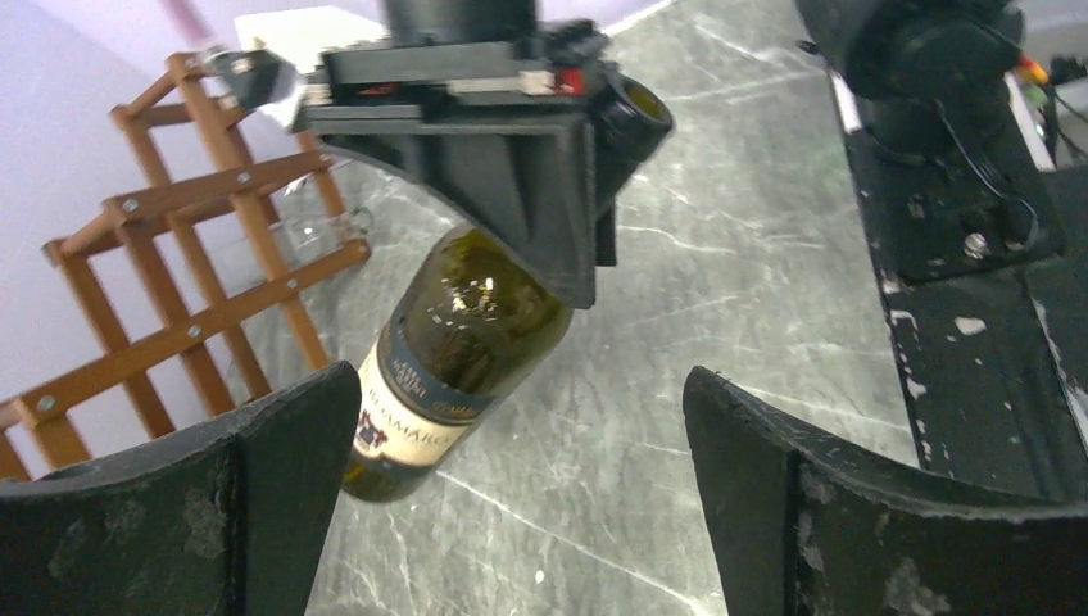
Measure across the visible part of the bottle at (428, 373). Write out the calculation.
Real size ≈ 6.6 cm
Edges: (381, 331), (479, 418)
Size in the image = sqrt((479 - 381)^2 + (418 - 331)^2) = 131 px
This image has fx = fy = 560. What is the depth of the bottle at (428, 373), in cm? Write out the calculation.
Depth = focal length * real size / size in the image = 560 * 6.6 / 131 = 28.2 cm
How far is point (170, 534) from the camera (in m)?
0.072
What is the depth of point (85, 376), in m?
0.378
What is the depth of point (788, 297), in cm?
34.1
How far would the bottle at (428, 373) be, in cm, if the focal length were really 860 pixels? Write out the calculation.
Depth = focal length * real size / size in the image = 860 * 6.6 / 131 = 43.3 cm
